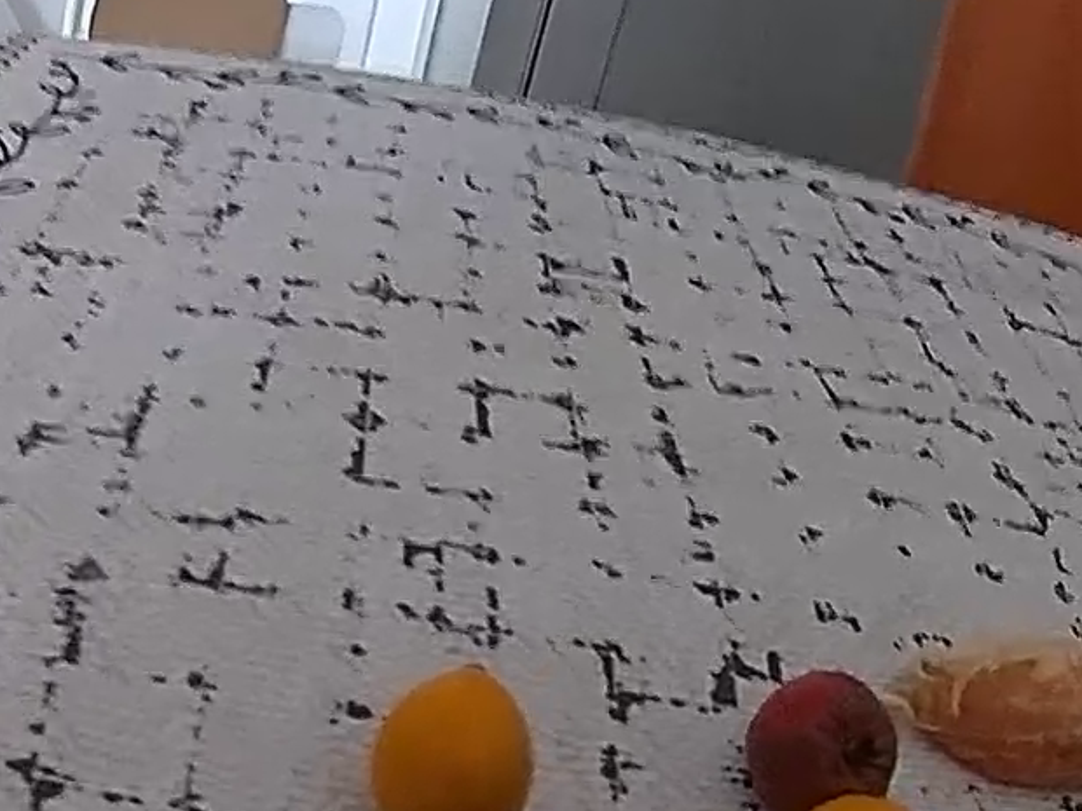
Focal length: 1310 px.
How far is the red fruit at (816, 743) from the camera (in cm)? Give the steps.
Physical size ~ 2.3 cm
Edge pixels: (747, 770), (889, 717)
Apparent size = sqrt((889 - 747)**2 + (770 - 717)**2) = 152 px
Distance from the camera = focal length * physical size / apparent size = 1310 * 2.3 / 152 = 19.8 cm
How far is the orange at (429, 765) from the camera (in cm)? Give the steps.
Physical size ~ 2.1 cm
Edge pixels: (371, 772), (531, 753)
Apparent size = sqrt((531 - 371)**2 + (772 - 753)**2) = 161 px
Distance from the camera = focal length * physical size / apparent size = 1310 * 2.1 / 161 = 17.1 cm
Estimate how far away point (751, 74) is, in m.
1.543
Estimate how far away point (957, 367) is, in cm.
34.2
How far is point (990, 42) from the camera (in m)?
0.597
